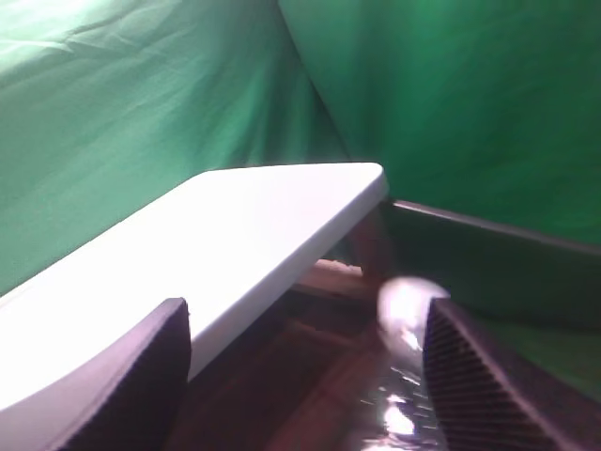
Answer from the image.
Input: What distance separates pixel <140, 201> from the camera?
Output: About 513mm.
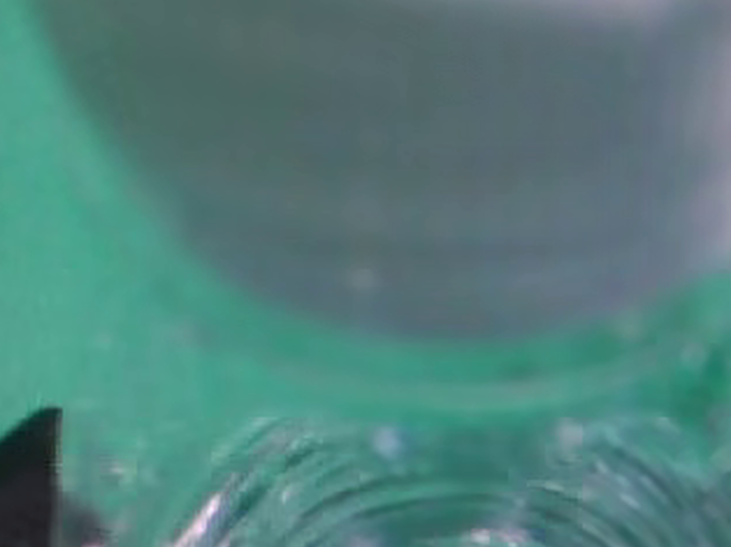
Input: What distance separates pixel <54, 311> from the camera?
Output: About 250mm.
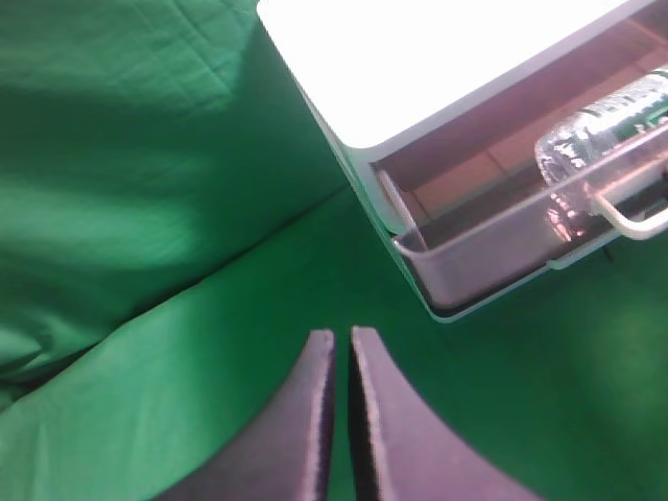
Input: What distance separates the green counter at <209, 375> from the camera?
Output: About 631mm.
